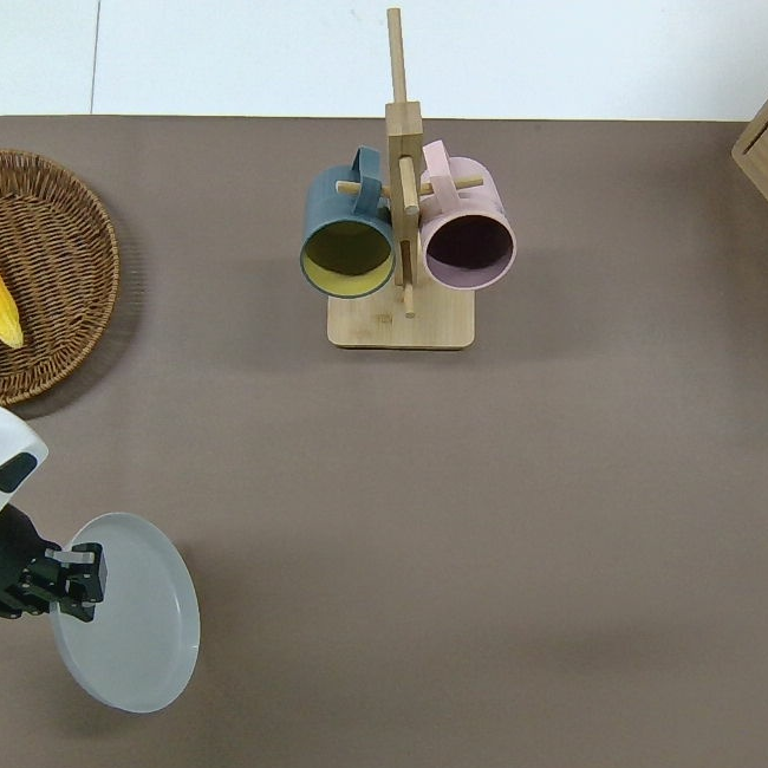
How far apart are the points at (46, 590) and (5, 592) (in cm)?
2.9
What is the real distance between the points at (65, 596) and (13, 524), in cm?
10.0
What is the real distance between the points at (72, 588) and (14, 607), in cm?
4.9
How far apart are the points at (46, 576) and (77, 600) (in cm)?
5.7
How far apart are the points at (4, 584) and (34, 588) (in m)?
0.043
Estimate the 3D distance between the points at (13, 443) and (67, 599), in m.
0.171
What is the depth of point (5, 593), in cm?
63.9
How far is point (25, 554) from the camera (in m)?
0.605
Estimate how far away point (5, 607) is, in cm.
67.4
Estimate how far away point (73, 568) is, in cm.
65.0
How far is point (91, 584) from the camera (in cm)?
66.0
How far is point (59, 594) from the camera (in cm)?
66.4
